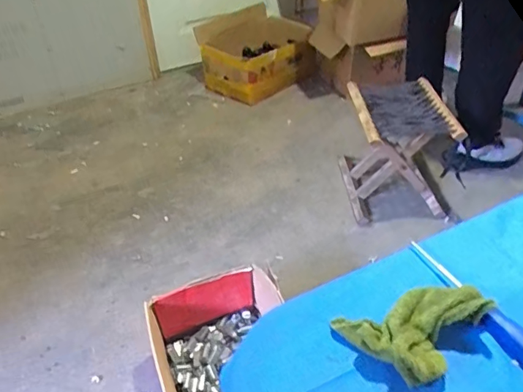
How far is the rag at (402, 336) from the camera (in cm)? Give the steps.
Endpoints: (337, 317), (427, 384)
Physical span ≈ 9.9 cm
Apparent span = √((427 − 337)² + (384 − 317)²) = 112 px
Focal length ≈ 480 px
Distance from the camera = focal length × physical span / apparent span = 480 × 9.9 / 112 = 42.4 cm
